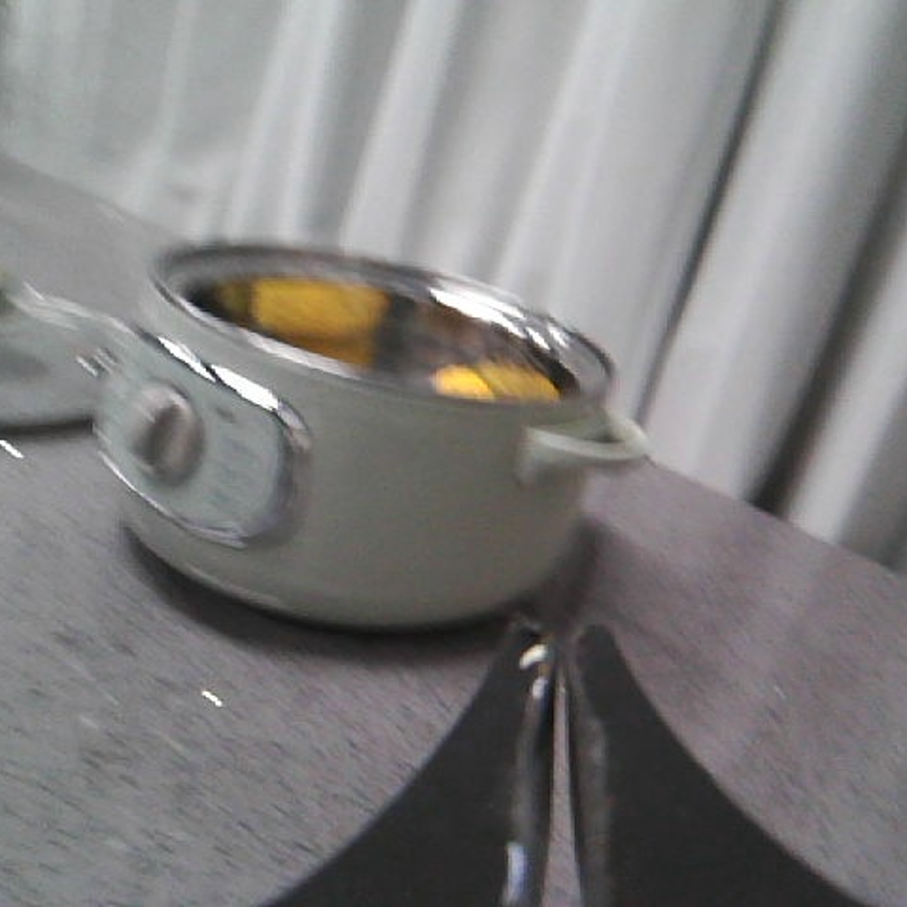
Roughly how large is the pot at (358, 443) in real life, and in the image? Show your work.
Physical size ≈ 22.5 cm
Opposite edges: (103, 392), (581, 487)
Size in the image = √((581 − 103)² + (487 − 392)²) = 487 px
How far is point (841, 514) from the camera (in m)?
0.74
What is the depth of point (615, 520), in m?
0.64
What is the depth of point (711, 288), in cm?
75.2
